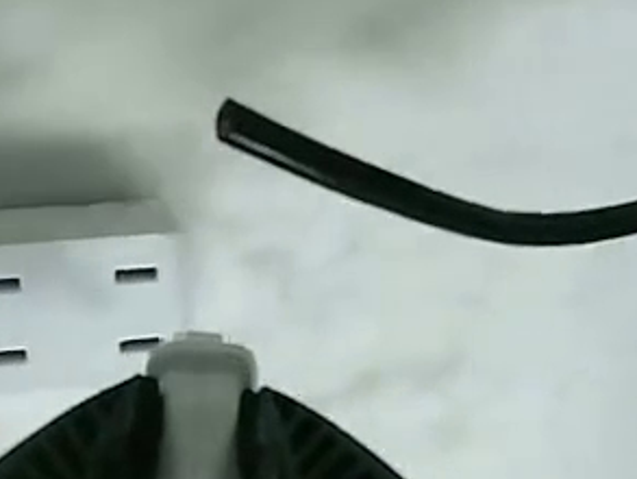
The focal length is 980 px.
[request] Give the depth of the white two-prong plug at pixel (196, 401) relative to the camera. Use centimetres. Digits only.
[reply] 13.2
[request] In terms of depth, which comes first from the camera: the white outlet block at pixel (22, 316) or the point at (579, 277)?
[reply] white outlet block at pixel (22, 316)
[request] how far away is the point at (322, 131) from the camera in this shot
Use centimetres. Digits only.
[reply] 18.2
